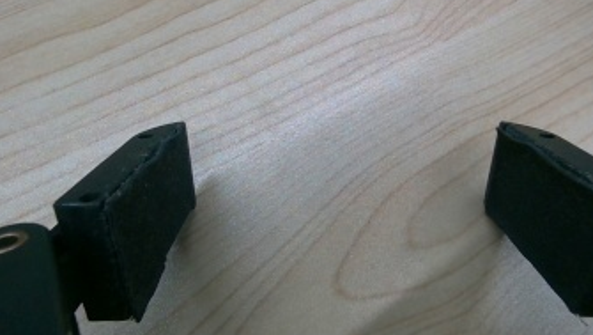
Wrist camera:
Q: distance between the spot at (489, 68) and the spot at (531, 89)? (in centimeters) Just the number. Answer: 1.4
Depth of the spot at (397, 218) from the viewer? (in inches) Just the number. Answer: 3.9
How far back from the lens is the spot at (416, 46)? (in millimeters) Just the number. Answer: 120
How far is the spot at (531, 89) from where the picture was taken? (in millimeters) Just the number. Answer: 113
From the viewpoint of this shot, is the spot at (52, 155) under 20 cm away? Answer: Yes.
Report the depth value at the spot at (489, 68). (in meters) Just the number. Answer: 0.116
